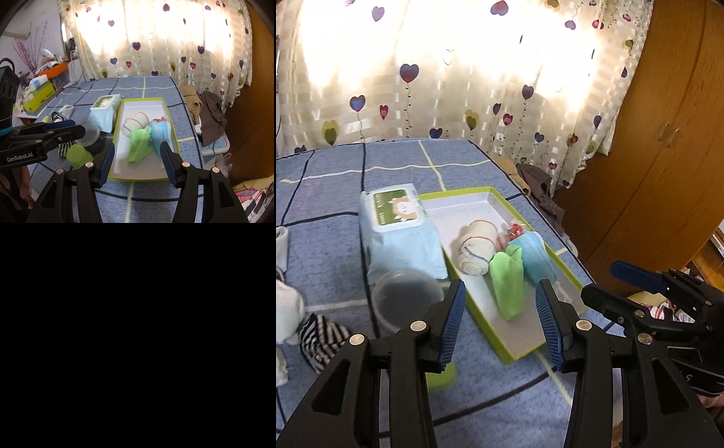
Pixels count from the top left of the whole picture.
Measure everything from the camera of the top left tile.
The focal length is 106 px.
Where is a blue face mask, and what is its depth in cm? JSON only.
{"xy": [161, 132], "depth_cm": 24.4}
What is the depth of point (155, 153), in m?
0.25
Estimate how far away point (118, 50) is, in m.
0.59
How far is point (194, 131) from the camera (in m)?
0.28
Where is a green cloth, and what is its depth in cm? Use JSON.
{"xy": [138, 147], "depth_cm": 24.2}
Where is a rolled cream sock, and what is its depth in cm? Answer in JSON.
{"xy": [135, 122], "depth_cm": 27.4}
